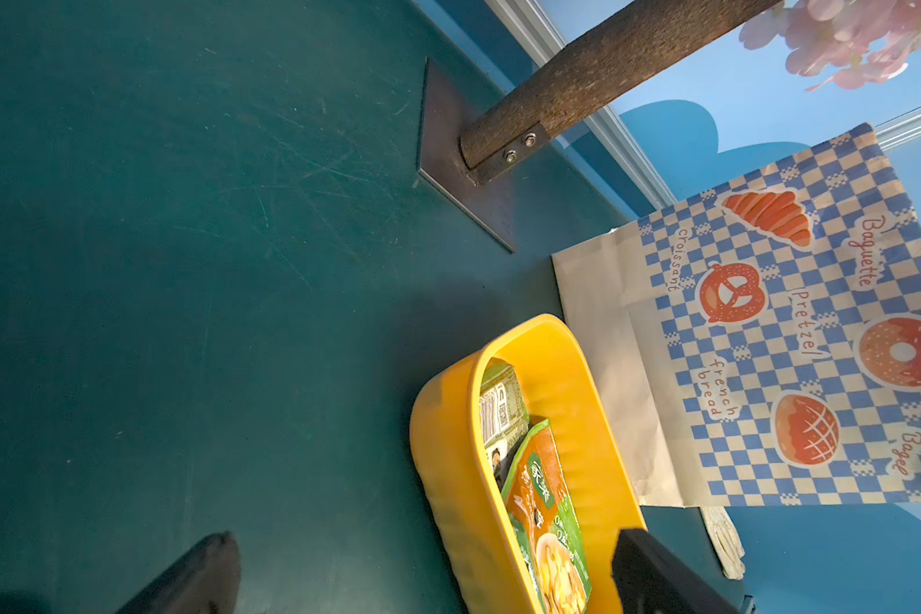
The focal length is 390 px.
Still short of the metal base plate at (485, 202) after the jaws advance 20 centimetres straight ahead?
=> yes
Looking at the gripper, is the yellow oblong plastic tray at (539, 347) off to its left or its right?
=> right
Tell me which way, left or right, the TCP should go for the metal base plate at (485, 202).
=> right
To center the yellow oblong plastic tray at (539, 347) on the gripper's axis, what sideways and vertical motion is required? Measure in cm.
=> right: 8.3, down: 6.9
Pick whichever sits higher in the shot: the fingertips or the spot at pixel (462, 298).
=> the spot at pixel (462, 298)
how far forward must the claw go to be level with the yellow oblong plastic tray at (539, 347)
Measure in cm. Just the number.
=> 18.9
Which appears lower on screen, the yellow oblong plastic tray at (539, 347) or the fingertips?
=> the fingertips
